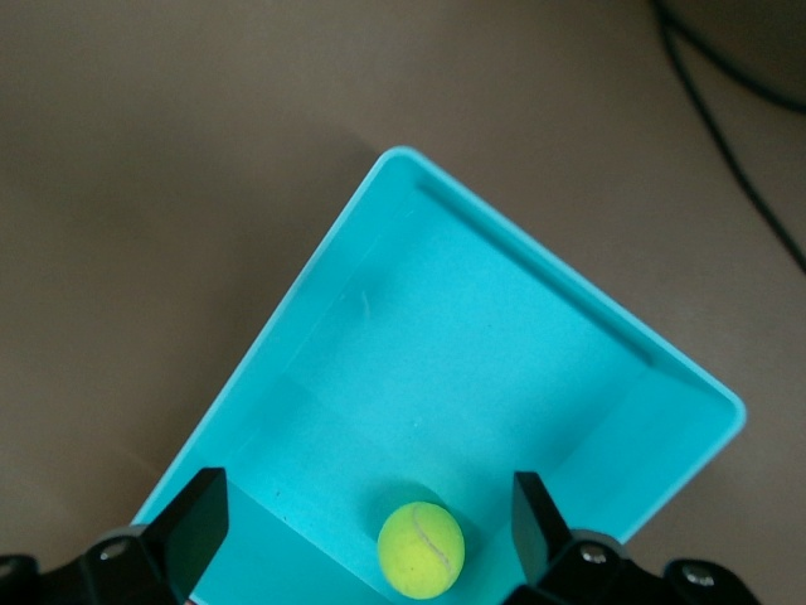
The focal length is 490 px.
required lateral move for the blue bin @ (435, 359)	right
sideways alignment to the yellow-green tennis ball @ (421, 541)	1 inch right
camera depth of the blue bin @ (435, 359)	14 inches
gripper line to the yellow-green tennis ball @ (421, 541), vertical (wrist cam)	5 inches down
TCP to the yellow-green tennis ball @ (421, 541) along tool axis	6 inches
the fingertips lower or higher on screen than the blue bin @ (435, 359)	lower
